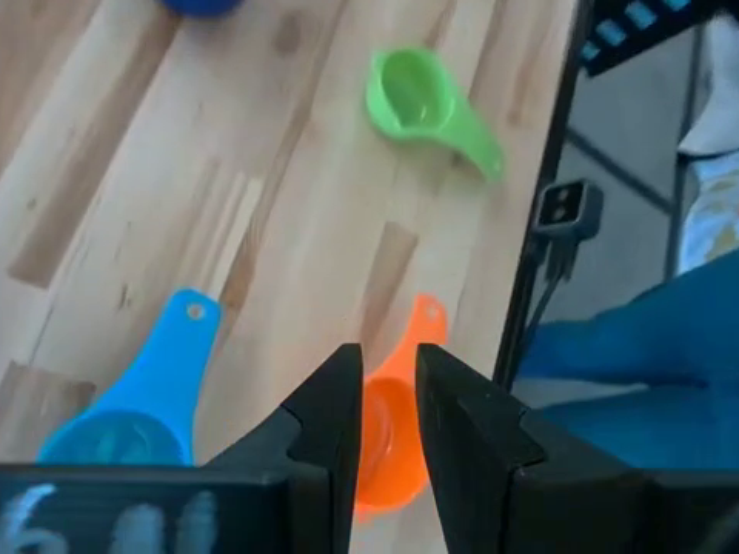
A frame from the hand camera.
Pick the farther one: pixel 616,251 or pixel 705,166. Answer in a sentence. Of the two, pixel 616,251 and pixel 705,166, the farther is pixel 705,166.
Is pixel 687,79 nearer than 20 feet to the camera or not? yes
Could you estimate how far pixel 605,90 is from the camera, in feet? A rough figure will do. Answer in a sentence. Pixel 605,90 is at a depth of 7 feet.
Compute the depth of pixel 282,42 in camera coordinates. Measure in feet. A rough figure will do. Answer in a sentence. Pixel 282,42 lies at roughly 1 foot from the camera.
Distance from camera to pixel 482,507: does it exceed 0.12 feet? yes
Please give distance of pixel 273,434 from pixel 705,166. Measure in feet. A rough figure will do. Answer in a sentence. Pixel 705,166 lies at a distance from pixel 273,434 of about 9 feet.
